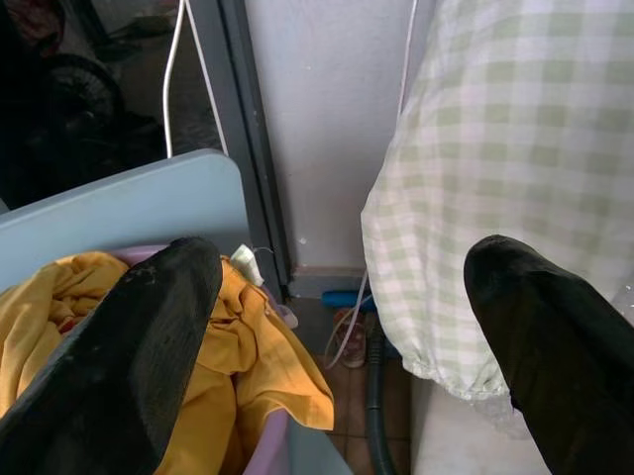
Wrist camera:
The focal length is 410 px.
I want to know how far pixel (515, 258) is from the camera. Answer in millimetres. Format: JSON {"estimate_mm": 87}
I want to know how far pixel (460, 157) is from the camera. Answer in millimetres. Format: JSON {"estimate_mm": 244}
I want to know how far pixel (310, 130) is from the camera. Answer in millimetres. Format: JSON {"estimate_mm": 851}
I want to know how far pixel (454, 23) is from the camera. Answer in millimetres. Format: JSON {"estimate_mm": 238}
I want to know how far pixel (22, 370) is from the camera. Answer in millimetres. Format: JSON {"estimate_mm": 256}
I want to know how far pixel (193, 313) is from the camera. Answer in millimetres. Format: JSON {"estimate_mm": 84}
